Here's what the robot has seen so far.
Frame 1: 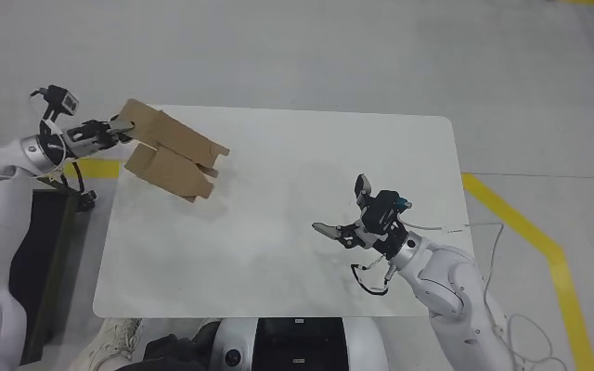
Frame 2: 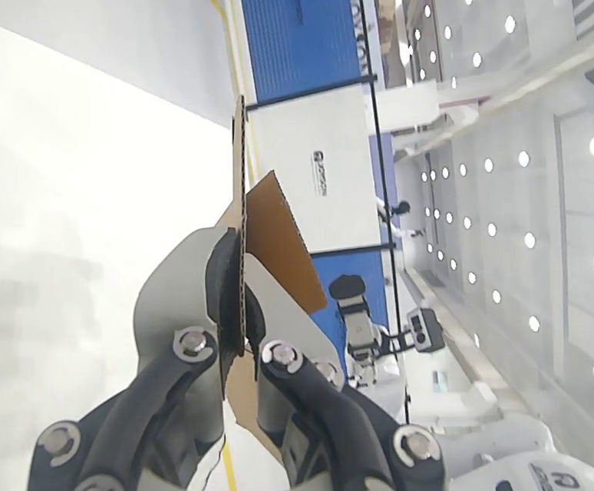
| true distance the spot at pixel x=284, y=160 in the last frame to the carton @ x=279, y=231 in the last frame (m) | 3.37 |
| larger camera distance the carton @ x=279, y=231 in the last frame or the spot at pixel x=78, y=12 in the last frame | spot at pixel x=78, y=12 in the last frame |
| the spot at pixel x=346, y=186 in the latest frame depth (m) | 3.36 |
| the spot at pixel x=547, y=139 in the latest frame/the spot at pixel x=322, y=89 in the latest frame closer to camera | spot at pixel x=322, y=89 in the latest frame |
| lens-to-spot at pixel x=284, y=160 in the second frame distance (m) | 3.44 |
